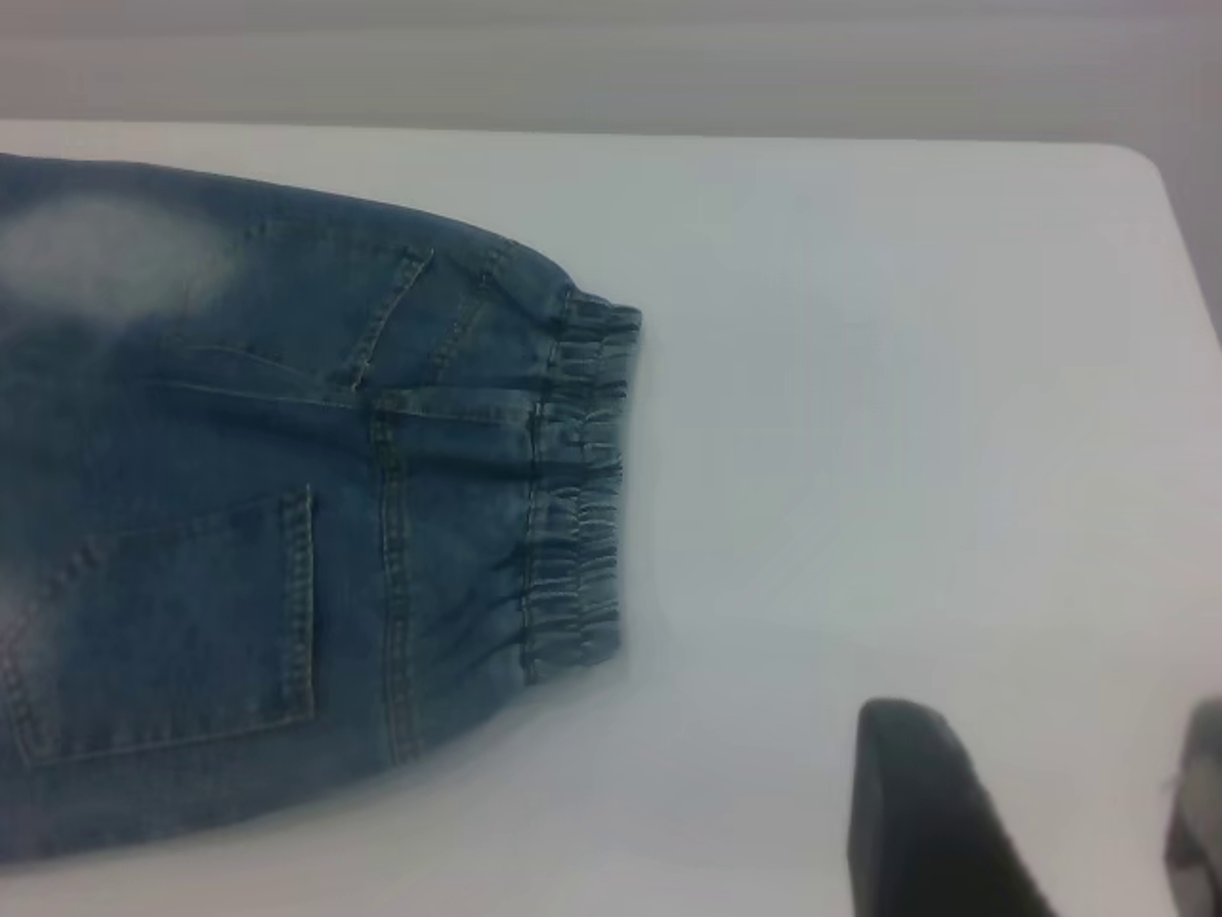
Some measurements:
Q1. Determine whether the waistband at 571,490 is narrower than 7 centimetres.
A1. Yes.

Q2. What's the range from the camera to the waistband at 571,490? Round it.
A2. Roughly 54 centimetres.

